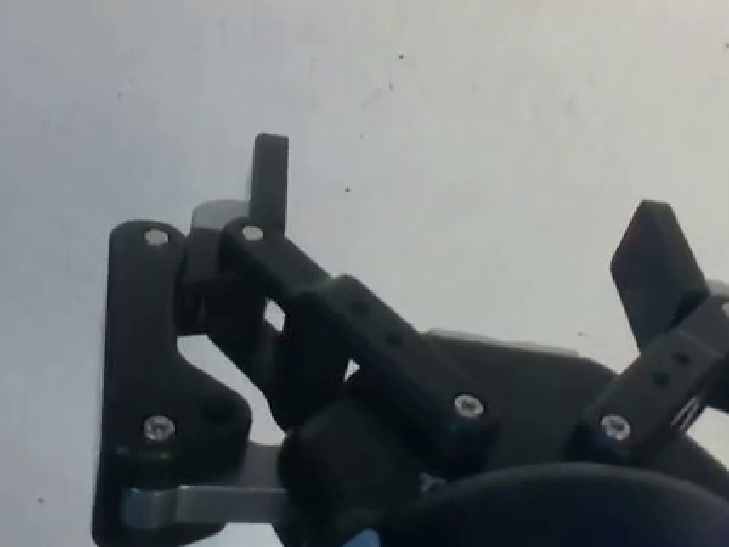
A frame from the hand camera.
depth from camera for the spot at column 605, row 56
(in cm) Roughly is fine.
51
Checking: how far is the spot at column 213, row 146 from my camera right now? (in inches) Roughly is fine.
21
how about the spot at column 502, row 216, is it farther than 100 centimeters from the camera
No.
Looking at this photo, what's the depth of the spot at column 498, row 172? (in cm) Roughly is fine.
55
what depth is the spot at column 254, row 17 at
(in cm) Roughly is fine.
50
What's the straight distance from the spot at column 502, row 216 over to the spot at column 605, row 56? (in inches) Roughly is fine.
4
